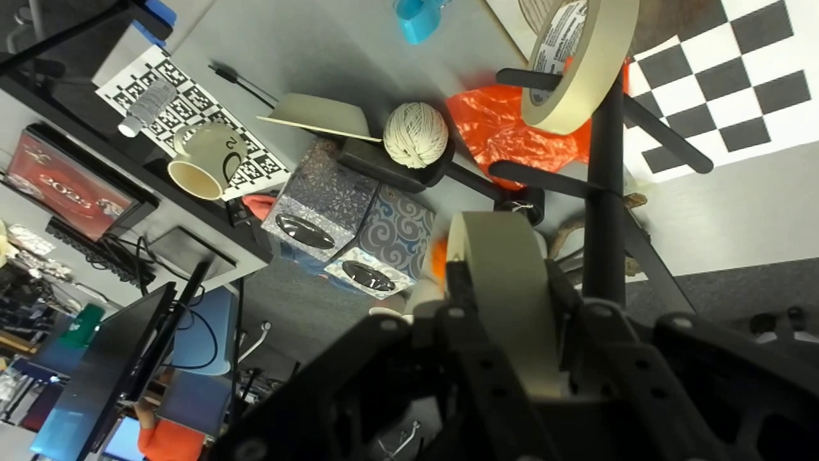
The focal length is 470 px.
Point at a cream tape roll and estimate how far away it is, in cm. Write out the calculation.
Location: (493, 242)
Opposite edges: (472, 212), (558, 372)
Size in pixels = sqrt((558 - 472)**2 + (372 - 212)**2) = 182 px
Physical size ~ 6.6 cm
Distance from the camera = focal length * physical size / size in pixels = 470 * 6.6 / 182 = 17.0 cm
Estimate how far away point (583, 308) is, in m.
0.13
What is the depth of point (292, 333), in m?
3.90
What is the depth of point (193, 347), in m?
1.19
